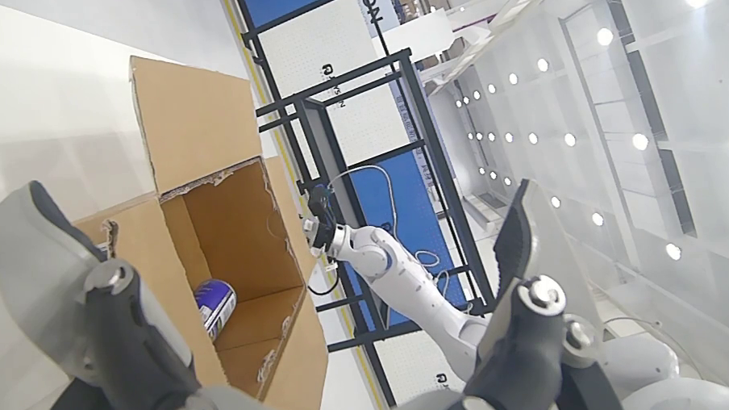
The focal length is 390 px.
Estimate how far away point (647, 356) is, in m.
0.559
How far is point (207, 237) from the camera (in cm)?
65.2
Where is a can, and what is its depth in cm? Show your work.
Position in the image: (214, 303)
Edges: (210, 279), (225, 325)
Size in the image = sqrt((225 - 210)^2 + (325 - 279)^2) = 48 px
Real size: about 6.9 cm
Distance = focal length * real size / size in the image = 390 * 6.9 / 48 = 56.1 cm
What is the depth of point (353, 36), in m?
3.189
